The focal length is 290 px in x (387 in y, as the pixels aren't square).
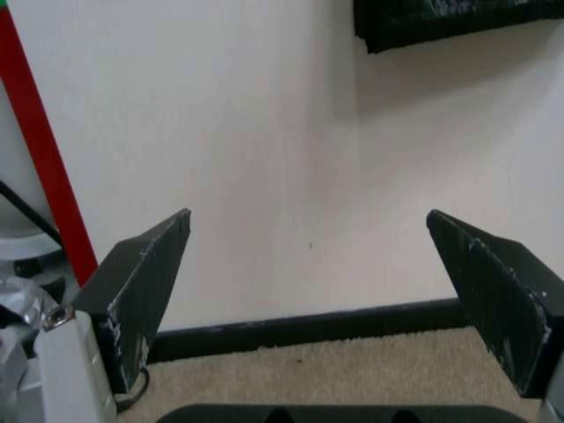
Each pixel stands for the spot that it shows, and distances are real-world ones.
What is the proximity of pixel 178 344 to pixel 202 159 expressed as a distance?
29.1 centimetres

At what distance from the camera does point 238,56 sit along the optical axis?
1.255 feet

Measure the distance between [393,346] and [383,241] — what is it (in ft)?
0.538

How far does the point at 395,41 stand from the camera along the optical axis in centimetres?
31.5

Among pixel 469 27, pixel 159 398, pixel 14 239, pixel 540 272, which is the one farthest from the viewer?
pixel 14 239

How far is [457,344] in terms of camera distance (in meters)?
0.531

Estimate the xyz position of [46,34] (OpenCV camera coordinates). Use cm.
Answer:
(-31.2, -17.5, 37.4)

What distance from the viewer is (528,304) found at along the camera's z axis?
7.3 centimetres

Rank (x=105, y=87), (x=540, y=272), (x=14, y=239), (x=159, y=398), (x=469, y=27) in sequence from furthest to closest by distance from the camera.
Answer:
(x=14, y=239) → (x=159, y=398) → (x=105, y=87) → (x=469, y=27) → (x=540, y=272)

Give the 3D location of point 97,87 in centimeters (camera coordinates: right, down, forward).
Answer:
(-25.9, -13.0, 39.6)

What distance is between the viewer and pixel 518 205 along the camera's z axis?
473 mm

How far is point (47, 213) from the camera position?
70.8 cm

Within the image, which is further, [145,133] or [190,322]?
[190,322]

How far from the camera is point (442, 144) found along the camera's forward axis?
43.3 centimetres

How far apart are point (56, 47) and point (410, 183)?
0.526 metres

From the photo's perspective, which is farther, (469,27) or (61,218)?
(61,218)

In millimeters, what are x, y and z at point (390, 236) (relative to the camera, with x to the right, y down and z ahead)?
(184, 32, 489)

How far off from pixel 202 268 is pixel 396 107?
1.212 feet

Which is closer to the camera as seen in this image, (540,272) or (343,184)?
(540,272)

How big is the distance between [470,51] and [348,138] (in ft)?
0.601

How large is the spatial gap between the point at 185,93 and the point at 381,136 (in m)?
0.286

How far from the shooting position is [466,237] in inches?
3.81

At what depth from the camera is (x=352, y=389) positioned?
19.18 inches
